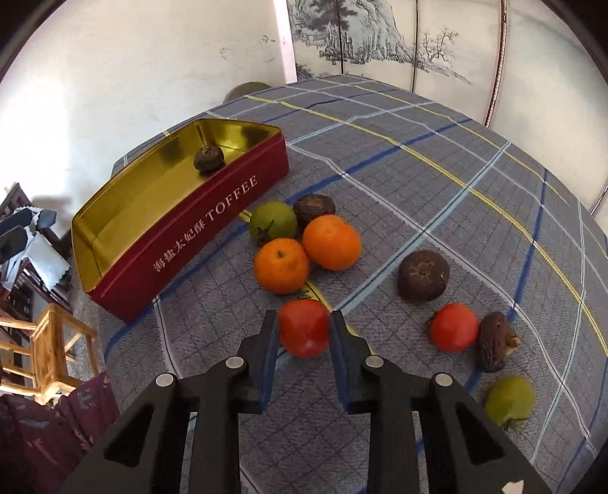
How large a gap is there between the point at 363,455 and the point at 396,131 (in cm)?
37.5

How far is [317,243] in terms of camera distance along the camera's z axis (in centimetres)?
14.7

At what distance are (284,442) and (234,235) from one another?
162 mm

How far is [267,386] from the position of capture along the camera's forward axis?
7.4cm

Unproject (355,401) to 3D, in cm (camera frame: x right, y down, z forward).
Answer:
(1.7, 4.5, 6.3)

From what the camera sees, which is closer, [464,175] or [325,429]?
[325,429]

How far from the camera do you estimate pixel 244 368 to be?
0.074 meters

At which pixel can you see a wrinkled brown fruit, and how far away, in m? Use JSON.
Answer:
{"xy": [494, 340], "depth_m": 0.098}

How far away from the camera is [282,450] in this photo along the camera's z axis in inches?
3.94

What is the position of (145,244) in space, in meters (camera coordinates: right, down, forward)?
(-0.113, -0.010, 0.141)

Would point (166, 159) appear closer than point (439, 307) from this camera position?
No

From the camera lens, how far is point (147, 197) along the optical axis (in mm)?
254

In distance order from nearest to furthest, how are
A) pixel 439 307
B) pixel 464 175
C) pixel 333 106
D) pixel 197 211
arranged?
pixel 439 307 → pixel 197 211 → pixel 464 175 → pixel 333 106

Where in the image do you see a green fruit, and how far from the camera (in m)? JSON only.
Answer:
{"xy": [273, 220], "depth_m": 0.165}

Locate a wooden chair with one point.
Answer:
(53,350)

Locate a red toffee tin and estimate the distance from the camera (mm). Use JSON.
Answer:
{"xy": [198, 243], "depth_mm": 184}

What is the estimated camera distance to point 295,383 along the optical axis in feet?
0.407

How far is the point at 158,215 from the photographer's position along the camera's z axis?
0.748ft

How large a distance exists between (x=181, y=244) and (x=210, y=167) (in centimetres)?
13.6

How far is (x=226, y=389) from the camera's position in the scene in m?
0.062

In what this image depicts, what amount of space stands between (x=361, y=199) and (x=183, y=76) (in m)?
1.640
